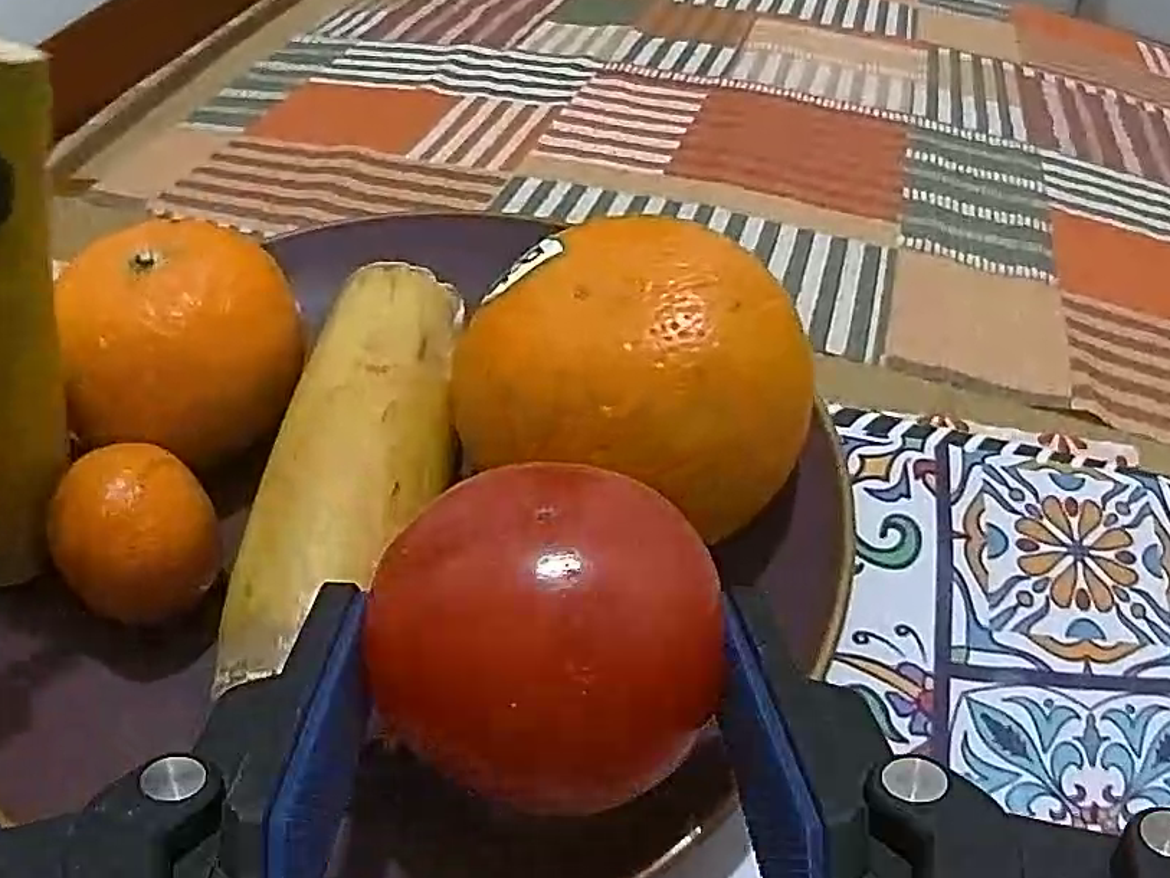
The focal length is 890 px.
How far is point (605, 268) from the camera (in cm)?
15.3
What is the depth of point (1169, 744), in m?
0.139
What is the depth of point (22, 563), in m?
0.162
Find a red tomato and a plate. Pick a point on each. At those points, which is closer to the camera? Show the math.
Red tomato: pixel (540, 645), depth ≈ 9.7 cm
Plate: pixel (59, 697), depth ≈ 15.3 cm
Comparison: 9.7 < 15.3
Closer to the camera: red tomato
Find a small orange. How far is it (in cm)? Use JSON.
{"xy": [131, 521], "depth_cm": 15.1}
